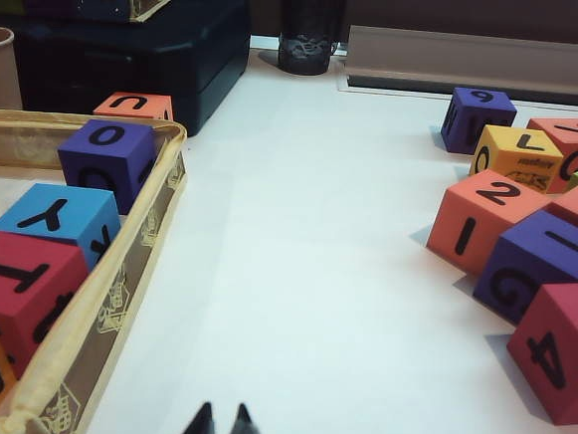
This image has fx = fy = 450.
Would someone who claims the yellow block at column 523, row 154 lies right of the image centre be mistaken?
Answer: no
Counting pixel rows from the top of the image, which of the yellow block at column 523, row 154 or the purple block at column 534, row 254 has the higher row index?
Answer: the purple block
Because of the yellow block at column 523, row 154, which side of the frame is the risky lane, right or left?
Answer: right
